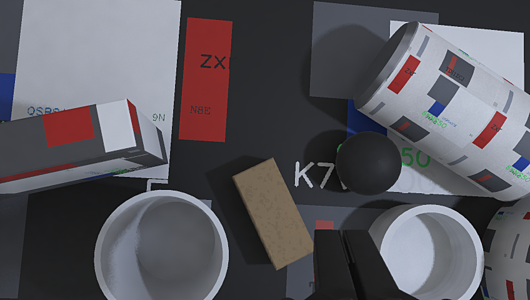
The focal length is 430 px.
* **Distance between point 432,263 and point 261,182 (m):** 0.136m
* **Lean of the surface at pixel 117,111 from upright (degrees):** 90 deg
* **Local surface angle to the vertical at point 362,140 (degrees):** 39 deg
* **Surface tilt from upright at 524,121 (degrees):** 86 deg
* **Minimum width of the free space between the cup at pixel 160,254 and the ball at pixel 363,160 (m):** 0.085m
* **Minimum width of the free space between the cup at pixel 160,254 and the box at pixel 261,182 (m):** 0.021m
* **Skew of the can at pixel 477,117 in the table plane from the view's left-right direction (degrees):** 32 deg
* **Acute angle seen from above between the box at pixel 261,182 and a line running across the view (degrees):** 65 deg
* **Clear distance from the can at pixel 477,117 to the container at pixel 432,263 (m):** 0.023m
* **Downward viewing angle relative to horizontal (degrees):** 82 deg
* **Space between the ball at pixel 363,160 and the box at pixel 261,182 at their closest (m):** 0.035m
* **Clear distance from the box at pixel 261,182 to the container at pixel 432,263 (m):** 0.038m
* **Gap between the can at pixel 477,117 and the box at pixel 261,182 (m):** 0.064m
